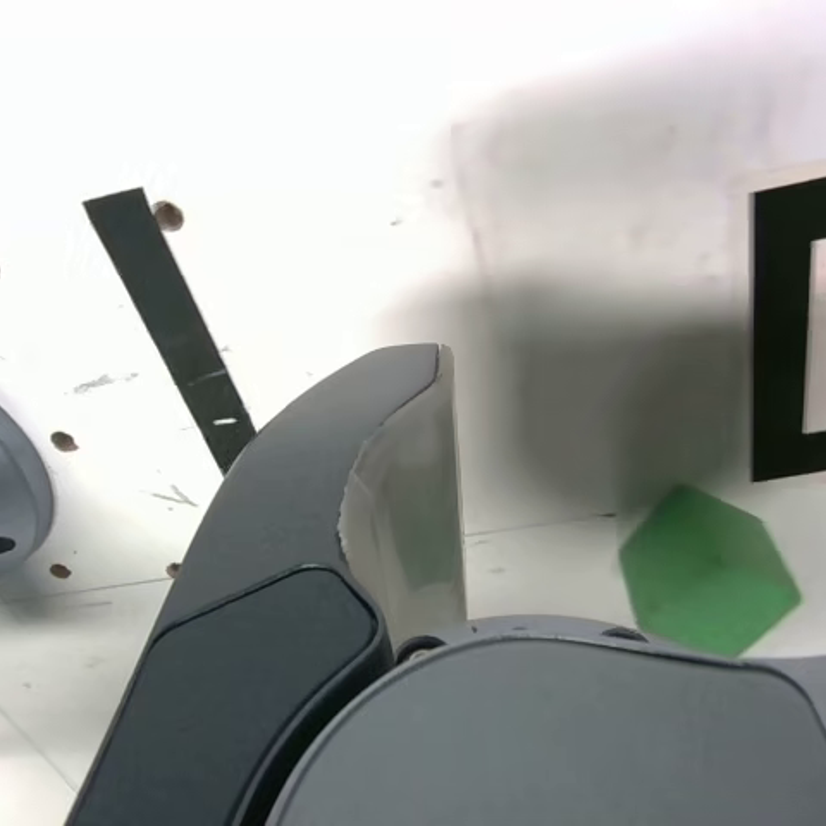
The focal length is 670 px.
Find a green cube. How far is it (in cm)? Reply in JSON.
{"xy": [704, 572], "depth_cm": 21.3}
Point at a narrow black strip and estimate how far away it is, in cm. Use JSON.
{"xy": [124, 222], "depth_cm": 20.0}
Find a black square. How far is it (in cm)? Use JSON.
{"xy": [804, 214], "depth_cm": 19.3}
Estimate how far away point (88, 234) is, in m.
0.203
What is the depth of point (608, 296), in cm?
20.8
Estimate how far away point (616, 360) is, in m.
0.220
